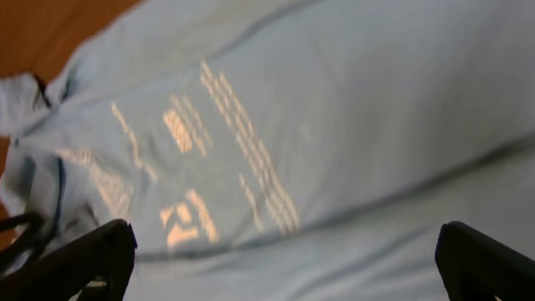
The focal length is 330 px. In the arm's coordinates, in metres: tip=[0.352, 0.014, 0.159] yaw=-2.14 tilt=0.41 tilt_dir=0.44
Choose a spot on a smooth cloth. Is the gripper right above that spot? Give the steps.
Smooth cloth: pixel (370, 90)
Going straight down, the gripper lands at: (363, 121)
Offset right in the picture ≈ 0.004 m
Offset up in the picture ≈ 0.024 m
Picture right, in the arm's axes = (cos(yaw), sin(yaw)) = (cos(-2.14), sin(-2.14)) = (-0.539, -0.842)
Picture up, in the arm's axes = (-sin(yaw), cos(yaw)) = (0.842, -0.539)
Move = offset right × picture right + offset up × picture up = 0.004 × (-0.539, -0.842) + 0.024 × (0.842, -0.539) = (0.018, -0.016) m
New position = tip + move = (0.352, 0.014) + (0.018, -0.016) = (0.370, -0.002) m
Length of the move = √(0.018² + (-0.016)²) = 0.024 m
Lined up (within 0.02 m)? 0.024 ≥ 0.02, so no
